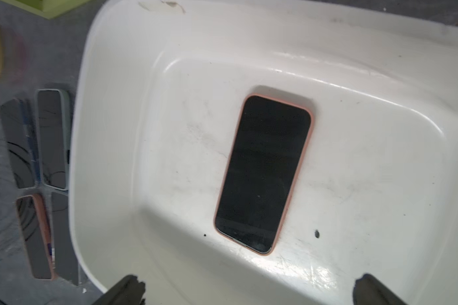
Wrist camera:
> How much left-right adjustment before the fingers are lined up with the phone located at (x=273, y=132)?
Right by 23 mm
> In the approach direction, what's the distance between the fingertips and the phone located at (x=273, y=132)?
145 mm
